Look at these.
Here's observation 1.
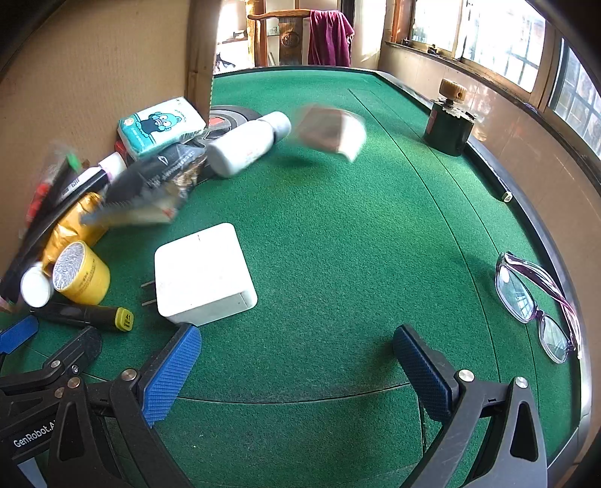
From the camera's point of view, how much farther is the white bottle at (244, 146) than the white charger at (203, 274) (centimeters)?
5.1 cm.
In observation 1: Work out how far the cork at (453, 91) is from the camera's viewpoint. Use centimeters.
15.9 cm.
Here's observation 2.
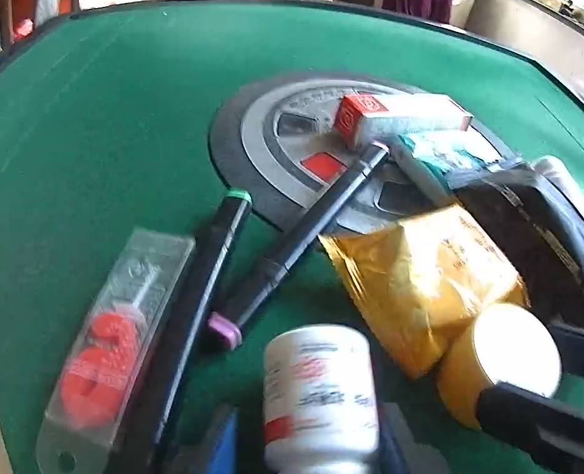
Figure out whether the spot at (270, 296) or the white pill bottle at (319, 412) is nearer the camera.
The white pill bottle at (319, 412).
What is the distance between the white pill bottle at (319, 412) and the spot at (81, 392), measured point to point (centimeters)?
8.1 cm.
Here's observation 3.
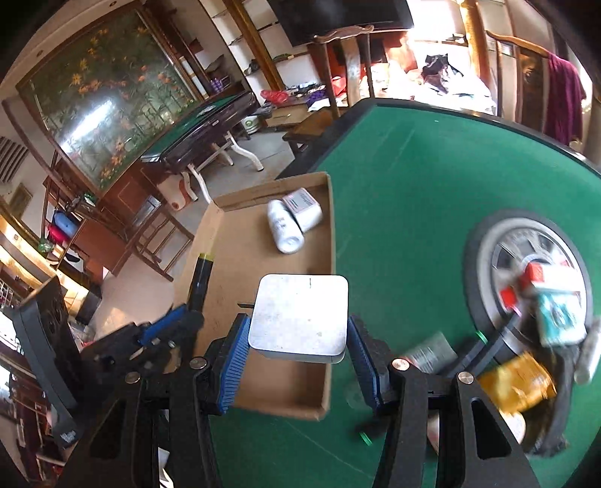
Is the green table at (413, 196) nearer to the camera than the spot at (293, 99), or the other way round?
The green table at (413, 196).
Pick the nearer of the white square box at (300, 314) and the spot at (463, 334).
The white square box at (300, 314).
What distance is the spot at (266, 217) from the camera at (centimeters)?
34.2 cm.
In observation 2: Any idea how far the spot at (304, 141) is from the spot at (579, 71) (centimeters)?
151.8 cm.
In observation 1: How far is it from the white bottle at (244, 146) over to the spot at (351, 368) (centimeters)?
16.7 cm.
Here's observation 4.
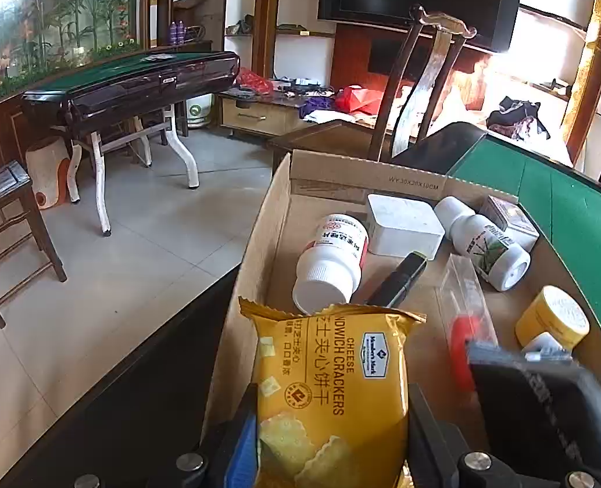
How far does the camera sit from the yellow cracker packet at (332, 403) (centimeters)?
9.7 cm.
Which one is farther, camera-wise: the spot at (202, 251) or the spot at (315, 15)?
The spot at (315, 15).
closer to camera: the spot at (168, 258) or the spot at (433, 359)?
The spot at (433, 359).
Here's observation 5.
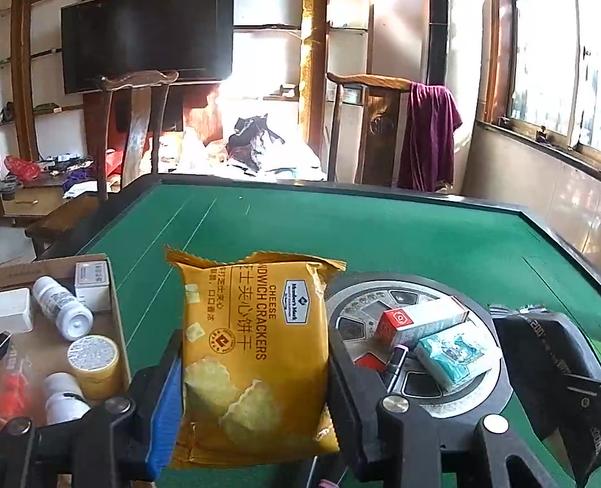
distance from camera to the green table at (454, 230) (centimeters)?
56.4 cm.
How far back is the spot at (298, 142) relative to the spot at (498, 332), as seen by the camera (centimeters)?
180.8 cm.
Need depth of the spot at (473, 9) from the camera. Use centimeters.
147.3 cm.
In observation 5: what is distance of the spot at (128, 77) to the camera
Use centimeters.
82.0 cm.
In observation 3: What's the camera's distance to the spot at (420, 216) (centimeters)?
26.3 cm.
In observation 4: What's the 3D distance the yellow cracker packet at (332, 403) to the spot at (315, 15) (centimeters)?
271.0 cm.
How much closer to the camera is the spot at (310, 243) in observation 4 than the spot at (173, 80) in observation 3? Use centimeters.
177.0 cm.
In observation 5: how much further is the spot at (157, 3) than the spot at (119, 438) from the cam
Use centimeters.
157.4 cm.
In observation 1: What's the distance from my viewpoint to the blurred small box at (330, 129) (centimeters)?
16.2 cm.
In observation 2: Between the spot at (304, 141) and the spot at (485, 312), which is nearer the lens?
The spot at (485, 312).
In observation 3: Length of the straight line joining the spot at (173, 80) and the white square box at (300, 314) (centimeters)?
334.4 cm.
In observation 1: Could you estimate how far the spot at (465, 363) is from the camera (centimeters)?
10.0 cm.
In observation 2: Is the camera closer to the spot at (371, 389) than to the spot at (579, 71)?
Yes.
